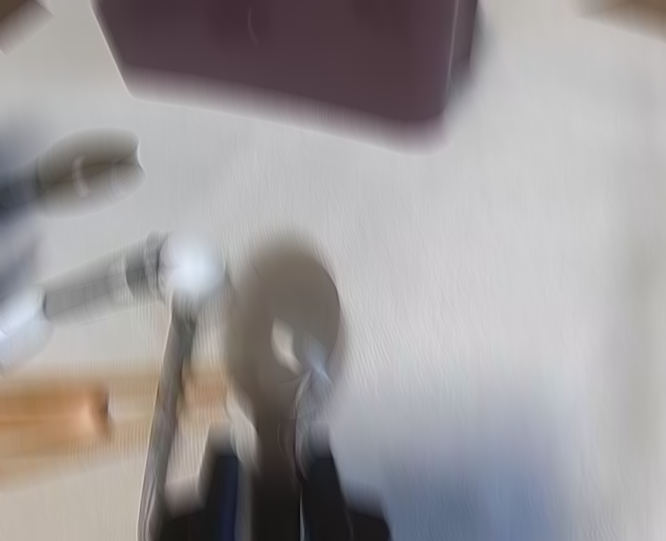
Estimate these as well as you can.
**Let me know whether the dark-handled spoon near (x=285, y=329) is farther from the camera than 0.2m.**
no

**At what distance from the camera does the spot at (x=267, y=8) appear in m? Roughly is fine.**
0.19m

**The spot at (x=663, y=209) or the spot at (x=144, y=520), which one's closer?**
the spot at (x=144, y=520)

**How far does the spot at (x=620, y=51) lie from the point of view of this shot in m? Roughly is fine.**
0.26m

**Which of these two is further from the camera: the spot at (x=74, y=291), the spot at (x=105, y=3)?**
the spot at (x=105, y=3)

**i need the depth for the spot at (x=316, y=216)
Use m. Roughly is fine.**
0.19m

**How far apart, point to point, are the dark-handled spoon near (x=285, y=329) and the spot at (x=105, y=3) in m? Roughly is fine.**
0.19m

